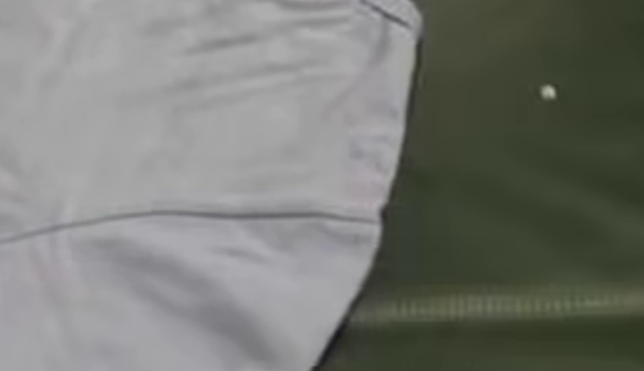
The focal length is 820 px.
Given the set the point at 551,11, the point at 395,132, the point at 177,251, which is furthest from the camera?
the point at 551,11

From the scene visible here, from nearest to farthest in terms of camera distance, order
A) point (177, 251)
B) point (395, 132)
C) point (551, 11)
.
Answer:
point (177, 251) < point (395, 132) < point (551, 11)

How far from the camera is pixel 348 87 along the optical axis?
338 millimetres

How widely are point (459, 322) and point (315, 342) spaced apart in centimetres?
4.4

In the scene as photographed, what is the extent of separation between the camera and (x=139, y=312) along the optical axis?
261mm

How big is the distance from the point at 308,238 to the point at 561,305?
0.265 ft

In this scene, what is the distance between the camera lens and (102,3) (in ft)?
1.307

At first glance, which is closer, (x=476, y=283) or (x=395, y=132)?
(x=476, y=283)

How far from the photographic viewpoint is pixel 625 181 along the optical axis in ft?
0.973

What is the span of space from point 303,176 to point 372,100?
0.158 ft

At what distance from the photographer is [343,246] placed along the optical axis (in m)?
0.281

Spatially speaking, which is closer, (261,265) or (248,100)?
(261,265)

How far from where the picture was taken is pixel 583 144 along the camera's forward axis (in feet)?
1.018

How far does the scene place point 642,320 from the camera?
0.847 feet

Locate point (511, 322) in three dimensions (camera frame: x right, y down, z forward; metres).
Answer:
(0.056, 0.042, 0.259)

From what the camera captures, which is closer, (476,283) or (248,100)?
(476,283)

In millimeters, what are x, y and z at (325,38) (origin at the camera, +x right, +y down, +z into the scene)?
(0, -62, 363)

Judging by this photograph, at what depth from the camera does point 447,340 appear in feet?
0.839

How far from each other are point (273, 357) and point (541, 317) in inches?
3.20

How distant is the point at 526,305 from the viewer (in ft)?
0.864

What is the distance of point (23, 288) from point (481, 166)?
167 millimetres

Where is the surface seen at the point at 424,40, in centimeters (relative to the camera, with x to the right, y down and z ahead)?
(4.0, -5.8, 35.9)
